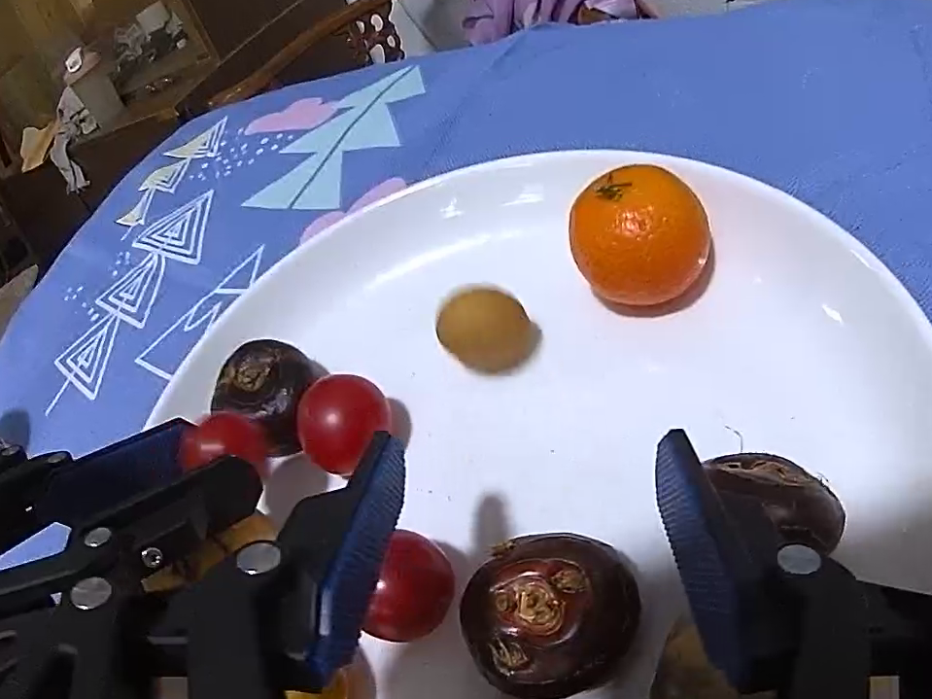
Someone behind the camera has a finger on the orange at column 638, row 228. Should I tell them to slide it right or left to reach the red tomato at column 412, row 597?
Left
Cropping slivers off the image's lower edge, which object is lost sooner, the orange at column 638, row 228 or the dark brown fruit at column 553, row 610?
The dark brown fruit
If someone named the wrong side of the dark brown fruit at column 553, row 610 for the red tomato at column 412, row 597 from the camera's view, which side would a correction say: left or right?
Left
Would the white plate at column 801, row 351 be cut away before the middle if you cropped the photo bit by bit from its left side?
No
